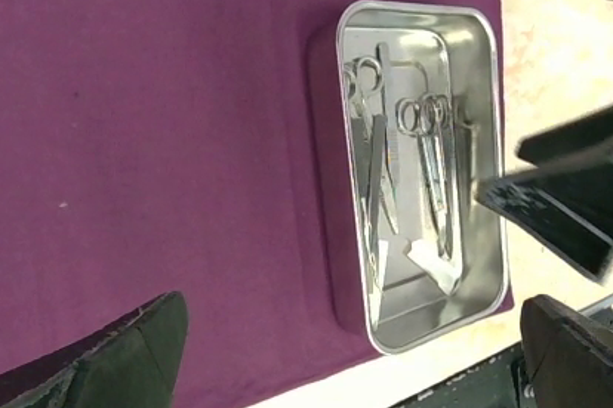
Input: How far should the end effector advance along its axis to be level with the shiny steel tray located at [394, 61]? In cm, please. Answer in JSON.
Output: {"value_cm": 30.7}
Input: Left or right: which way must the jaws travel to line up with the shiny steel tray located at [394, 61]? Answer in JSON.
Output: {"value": "right"}
